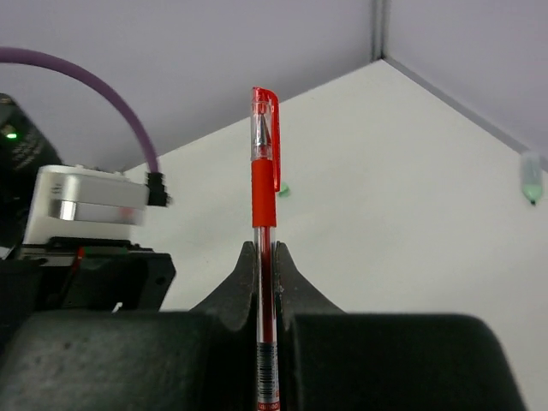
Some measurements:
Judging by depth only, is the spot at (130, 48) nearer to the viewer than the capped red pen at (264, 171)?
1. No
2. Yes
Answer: 1
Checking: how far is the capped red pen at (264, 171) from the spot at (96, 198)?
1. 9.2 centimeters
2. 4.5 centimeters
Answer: 1
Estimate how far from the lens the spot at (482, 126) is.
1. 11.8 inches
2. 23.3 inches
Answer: 2
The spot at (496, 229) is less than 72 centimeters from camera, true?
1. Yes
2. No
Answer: 1
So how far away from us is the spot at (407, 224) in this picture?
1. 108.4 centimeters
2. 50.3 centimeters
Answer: 2
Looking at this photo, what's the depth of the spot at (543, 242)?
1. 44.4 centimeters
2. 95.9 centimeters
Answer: 1
